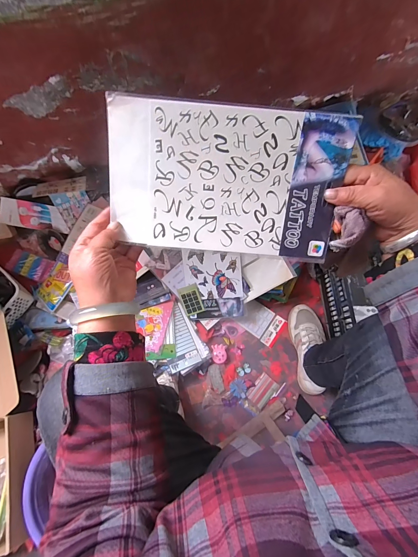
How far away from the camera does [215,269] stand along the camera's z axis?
0.758 metres

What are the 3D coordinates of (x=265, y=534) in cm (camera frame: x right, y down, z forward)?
(4.1, 18.4, 19.3)

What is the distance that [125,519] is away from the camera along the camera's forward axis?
23.0 cm

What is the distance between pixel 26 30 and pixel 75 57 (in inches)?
3.44

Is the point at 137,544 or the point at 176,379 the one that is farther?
the point at 176,379

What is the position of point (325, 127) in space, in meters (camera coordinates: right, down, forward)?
(0.126, -0.163, 0.292)

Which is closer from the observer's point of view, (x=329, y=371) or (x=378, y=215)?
(x=378, y=215)

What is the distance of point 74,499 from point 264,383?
59.6 centimetres

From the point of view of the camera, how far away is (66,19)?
0.500m

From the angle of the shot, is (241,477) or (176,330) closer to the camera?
(241,477)

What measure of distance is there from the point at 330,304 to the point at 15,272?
955 millimetres

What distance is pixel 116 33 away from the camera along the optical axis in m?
0.545

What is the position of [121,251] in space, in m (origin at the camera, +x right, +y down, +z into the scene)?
(-0.112, -0.034, 0.342)

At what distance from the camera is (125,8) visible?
20.22 inches

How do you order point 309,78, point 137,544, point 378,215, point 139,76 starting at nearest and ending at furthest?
point 137,544
point 378,215
point 139,76
point 309,78

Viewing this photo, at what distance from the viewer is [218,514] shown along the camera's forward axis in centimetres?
22.4

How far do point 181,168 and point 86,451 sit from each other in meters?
0.315

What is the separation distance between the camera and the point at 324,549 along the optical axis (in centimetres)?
18.9

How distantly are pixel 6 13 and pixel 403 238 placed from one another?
728mm

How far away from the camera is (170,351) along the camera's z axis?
28.52 inches

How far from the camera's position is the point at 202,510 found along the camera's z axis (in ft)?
0.771

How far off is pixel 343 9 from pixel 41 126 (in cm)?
79.6

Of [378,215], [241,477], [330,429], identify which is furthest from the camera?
[330,429]
